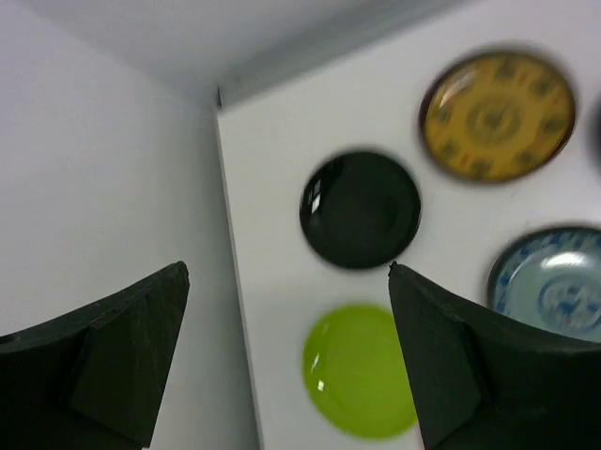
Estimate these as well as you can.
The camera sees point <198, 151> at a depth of 615 mm.
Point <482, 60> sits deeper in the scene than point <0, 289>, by 76 mm.
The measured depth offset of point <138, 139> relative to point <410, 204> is 98 mm.
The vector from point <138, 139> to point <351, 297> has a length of 361 mm.
